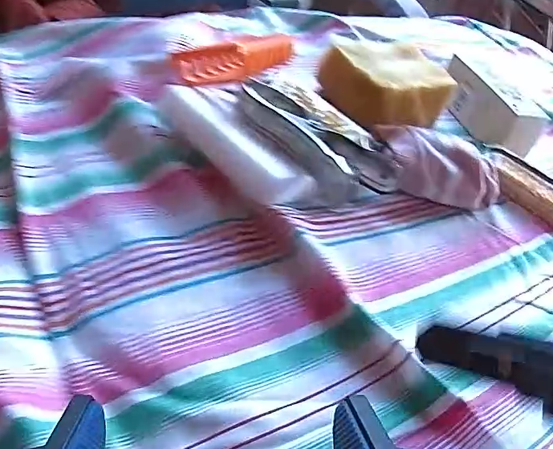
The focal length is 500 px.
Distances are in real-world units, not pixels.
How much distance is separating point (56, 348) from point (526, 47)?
767mm

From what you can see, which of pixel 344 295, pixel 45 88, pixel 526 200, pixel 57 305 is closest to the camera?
pixel 57 305

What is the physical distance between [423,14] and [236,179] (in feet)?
1.99

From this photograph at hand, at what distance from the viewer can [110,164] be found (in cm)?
26.5

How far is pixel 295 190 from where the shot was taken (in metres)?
0.25

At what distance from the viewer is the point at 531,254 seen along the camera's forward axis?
313mm

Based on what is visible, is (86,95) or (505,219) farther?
(505,219)

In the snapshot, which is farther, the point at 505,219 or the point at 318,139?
the point at 505,219

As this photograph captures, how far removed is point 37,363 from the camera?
0.18 metres

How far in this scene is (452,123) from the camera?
0.42 meters

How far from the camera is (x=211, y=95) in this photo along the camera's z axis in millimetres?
290

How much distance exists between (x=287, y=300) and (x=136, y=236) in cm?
7.9

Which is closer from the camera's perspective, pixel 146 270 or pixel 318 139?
pixel 146 270

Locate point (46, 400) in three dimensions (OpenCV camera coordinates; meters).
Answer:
(-0.086, 0.066, 0.164)

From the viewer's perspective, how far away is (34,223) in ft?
0.74

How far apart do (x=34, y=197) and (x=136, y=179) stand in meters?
0.06

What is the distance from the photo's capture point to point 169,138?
0.908 feet

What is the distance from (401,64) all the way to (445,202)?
4.23 inches

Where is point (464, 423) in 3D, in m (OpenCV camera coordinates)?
(0.087, 0.086, 0.198)

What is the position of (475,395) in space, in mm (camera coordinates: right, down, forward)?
(98, 79, 215)

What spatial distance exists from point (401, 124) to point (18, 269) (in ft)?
0.85

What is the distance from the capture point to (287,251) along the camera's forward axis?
249 mm

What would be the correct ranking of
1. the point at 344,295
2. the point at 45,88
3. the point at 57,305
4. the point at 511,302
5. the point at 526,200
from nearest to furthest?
the point at 57,305, the point at 344,295, the point at 511,302, the point at 45,88, the point at 526,200
